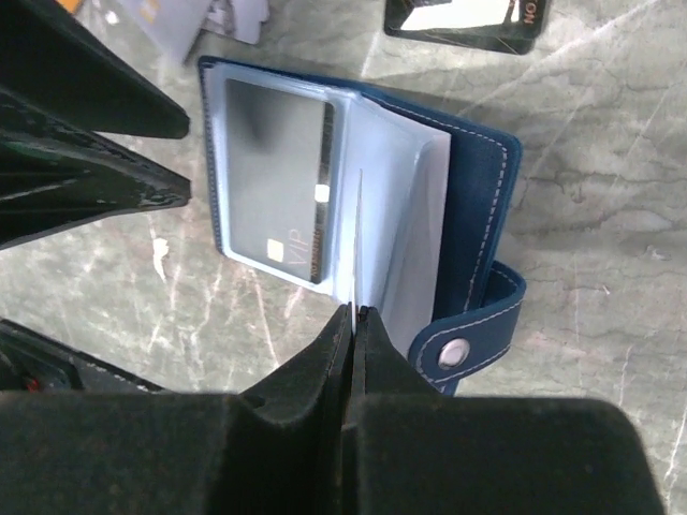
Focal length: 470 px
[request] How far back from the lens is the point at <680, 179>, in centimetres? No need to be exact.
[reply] 14
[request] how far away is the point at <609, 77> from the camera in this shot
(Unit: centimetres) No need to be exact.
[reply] 14
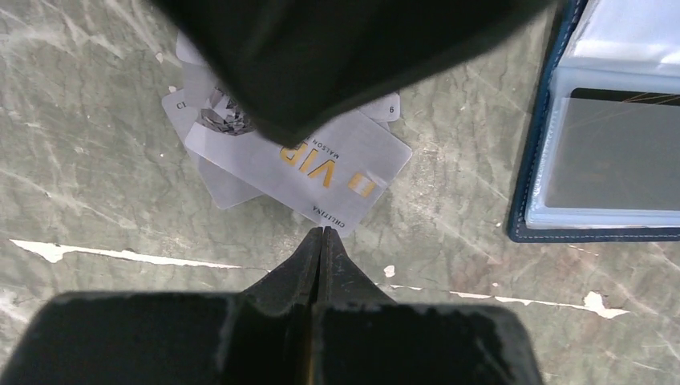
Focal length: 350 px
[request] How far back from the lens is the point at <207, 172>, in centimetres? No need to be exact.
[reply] 15
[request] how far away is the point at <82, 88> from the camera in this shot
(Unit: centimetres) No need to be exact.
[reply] 14
